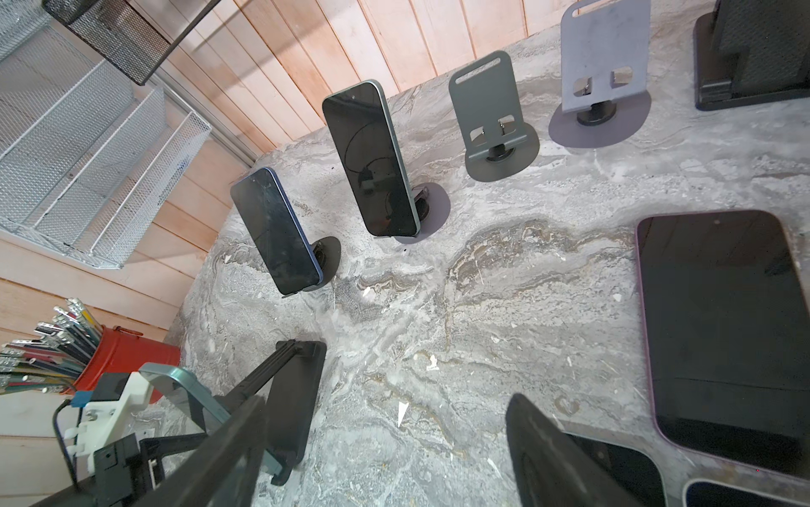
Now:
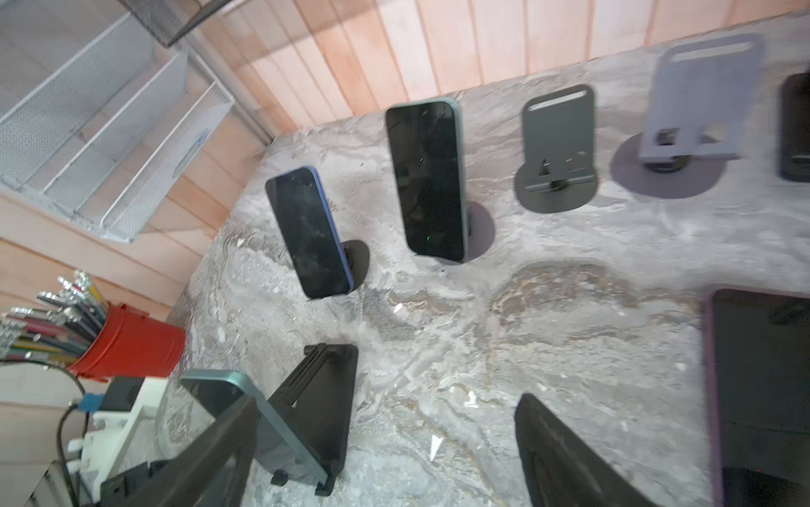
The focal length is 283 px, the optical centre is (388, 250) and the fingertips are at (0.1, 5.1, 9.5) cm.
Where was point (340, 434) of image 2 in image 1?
[300, 424]
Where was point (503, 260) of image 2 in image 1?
[457, 230]
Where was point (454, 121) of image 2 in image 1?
[379, 97]
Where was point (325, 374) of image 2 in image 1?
[296, 365]
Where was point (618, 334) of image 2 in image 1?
[561, 278]
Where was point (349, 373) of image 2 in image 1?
[318, 363]
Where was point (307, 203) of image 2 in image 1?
[269, 202]
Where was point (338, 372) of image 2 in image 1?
[309, 363]
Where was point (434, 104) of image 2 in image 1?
[361, 87]
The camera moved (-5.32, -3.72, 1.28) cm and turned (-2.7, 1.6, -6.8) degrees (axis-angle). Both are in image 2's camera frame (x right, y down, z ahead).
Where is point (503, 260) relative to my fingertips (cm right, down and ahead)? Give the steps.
Same point in image 1: (457, 230)
Lens distortion: small
Corrected for the turn = (457, 230) rotated by (2.7, -1.6, 6.8) degrees = (452, 225)
Shift in x = 452 − 503 = -51 px
Pixels from centre = 452 − 388 = 64 px
Depth = (focal length × move right − pixels from centre × move ahead) ÷ shift = (283 × (-5.32) − 64 × 1.28) ÷ (-51) = (-1505.56 − 81.92) ÷ (-51) = -1587.48 ÷ (-51) = 31.1 cm
Right of the camera = (x − centre x) × depth ÷ focal length = (503 − 388) × 31.1 ÷ 283 = 12.6 cm
Down from the camera = (y − centre y) × depth ÷ focal length = (260 − 250) × 31.1 ÷ 283 = 1.1 cm
From the fingertips = (right, down, depth) − fingertips = (12.6, 1.1, 31.1) − (0.1, 5.1, 9.5) = (12.5, -4.0, 21.6) cm
Between the fingers? no
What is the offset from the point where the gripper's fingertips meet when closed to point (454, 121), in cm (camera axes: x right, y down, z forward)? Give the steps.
Same point in image 1: (379, 97)
Lens distortion: small
Corrected for the turn = (379, 97) rotated by (2.7, -1.6, 6.8) degrees = (390, 79)
Shift in x = 390 − 454 = -64 px
Pixels from centre = 390 − 388 = 2 px
Depth = (focal length × move right − pixels from centre × move ahead) ÷ shift = (283 × (-5.32) − 2 × 1.28) ÷ (-64) = (-1505.56 − 2.56) ÷ (-64) = -1508.12 ÷ (-64) = 23.6 cm
Right of the camera ≈ 5.5 cm
Down from the camera ≈ -10.1 cm
From the fingertips = (right, down, depth) − fingertips = (5.5, -10.1, 23.6) − (0.1, 5.1, 9.5) = (5.4, -15.2, 14.1) cm
Between the fingers? no
